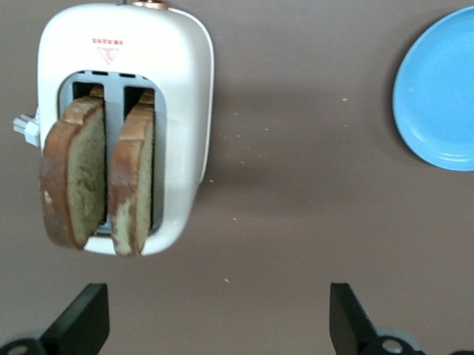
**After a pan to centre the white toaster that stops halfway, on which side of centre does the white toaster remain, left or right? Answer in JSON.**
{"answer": "left"}

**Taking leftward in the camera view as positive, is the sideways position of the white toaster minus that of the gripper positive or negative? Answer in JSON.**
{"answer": "positive"}

